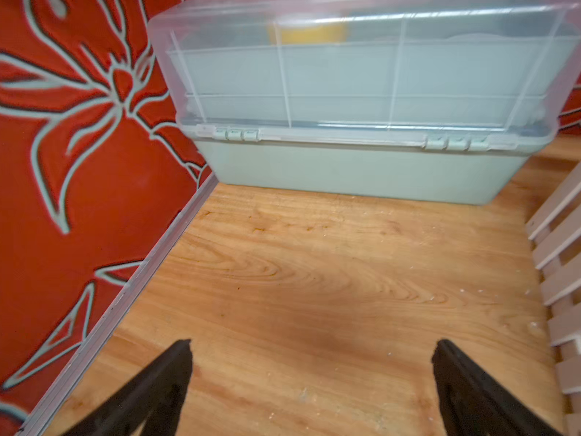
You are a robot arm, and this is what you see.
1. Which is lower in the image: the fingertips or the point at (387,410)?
the point at (387,410)
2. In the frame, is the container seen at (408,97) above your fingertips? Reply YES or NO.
YES
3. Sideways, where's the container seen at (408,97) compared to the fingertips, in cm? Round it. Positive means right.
+10
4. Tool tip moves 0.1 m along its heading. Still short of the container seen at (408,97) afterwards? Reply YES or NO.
YES
